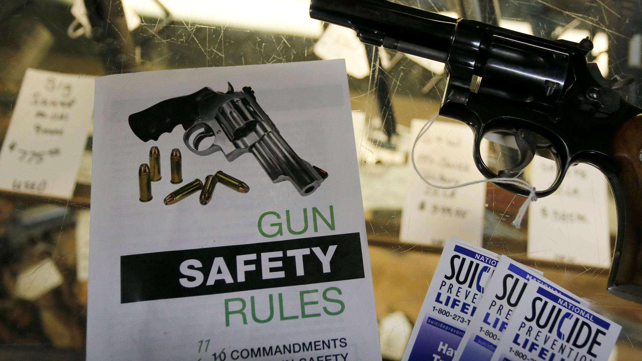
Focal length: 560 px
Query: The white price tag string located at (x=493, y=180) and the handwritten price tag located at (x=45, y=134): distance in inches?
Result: 9.8
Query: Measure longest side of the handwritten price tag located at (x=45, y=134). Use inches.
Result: 2.7
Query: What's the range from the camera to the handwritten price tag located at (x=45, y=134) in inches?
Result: 12.3
